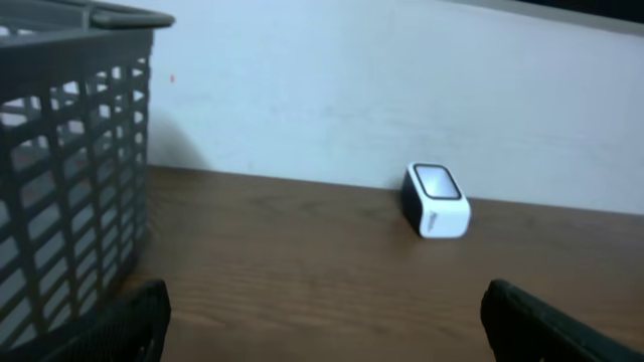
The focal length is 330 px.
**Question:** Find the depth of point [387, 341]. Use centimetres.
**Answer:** 35.6

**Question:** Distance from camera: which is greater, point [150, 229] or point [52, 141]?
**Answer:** point [150, 229]

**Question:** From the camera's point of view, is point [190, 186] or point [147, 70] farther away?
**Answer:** point [190, 186]

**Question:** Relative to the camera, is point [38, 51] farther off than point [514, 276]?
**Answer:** no

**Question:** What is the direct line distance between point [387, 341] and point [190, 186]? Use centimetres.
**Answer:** 40.8

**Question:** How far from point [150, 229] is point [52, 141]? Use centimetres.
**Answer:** 29.4

